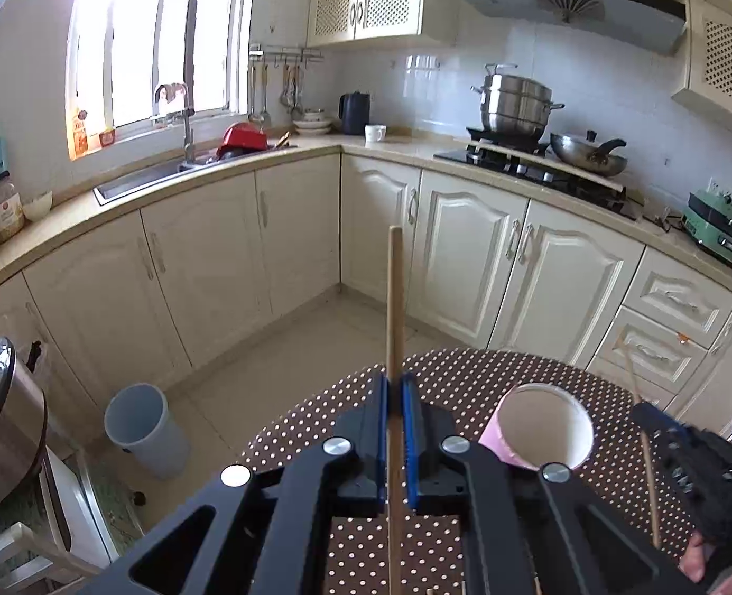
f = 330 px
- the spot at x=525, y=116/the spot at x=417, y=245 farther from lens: The spot at x=417, y=245.
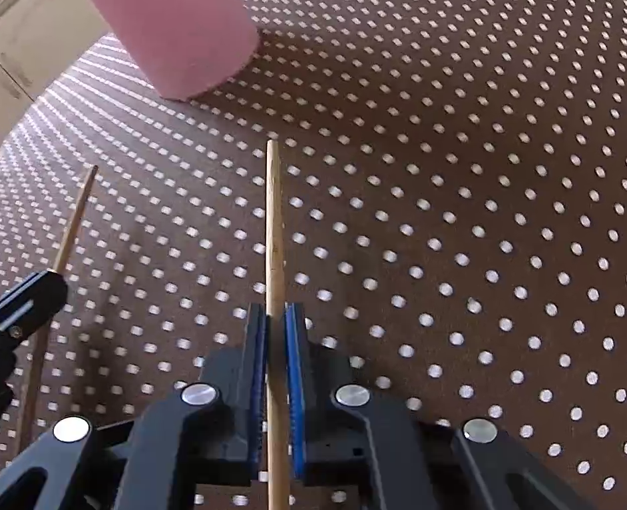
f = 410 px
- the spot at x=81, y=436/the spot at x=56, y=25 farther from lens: The spot at x=56, y=25.
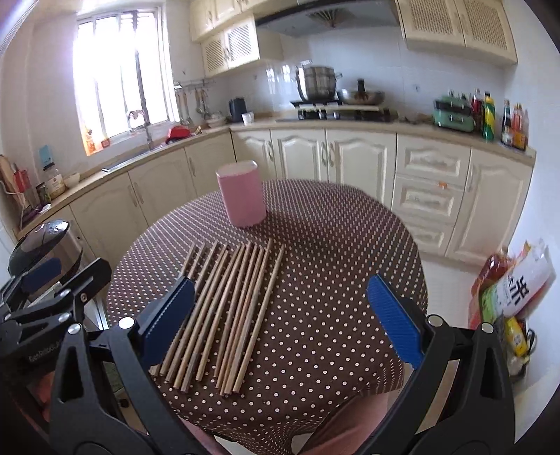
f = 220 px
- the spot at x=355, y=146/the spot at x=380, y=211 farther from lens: The spot at x=355, y=146.
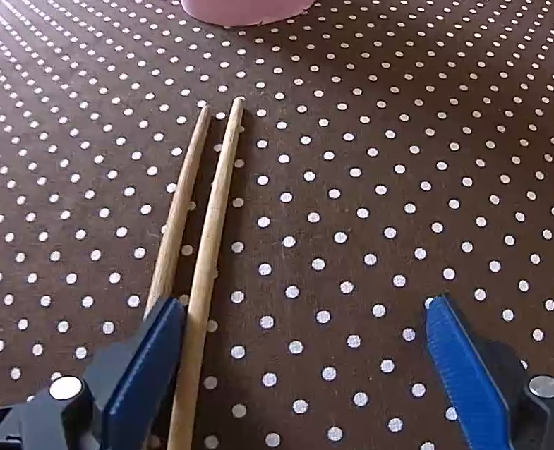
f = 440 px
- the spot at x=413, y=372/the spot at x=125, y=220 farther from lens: The spot at x=125, y=220.
